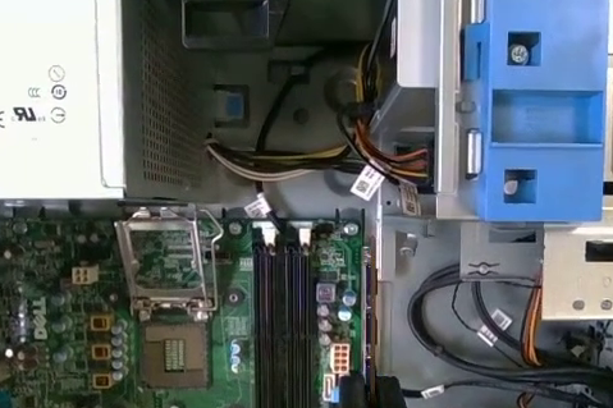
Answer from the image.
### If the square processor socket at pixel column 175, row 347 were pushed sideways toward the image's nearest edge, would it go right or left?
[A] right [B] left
B

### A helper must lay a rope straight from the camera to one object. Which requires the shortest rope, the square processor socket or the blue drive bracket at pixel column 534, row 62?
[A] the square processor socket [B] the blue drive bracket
B

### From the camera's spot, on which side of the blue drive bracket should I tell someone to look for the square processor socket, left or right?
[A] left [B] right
A

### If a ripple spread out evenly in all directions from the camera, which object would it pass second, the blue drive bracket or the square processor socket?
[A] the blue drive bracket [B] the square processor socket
B

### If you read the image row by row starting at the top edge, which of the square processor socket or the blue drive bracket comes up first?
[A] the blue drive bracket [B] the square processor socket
A

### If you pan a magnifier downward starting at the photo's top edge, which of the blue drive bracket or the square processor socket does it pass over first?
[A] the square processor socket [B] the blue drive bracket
B

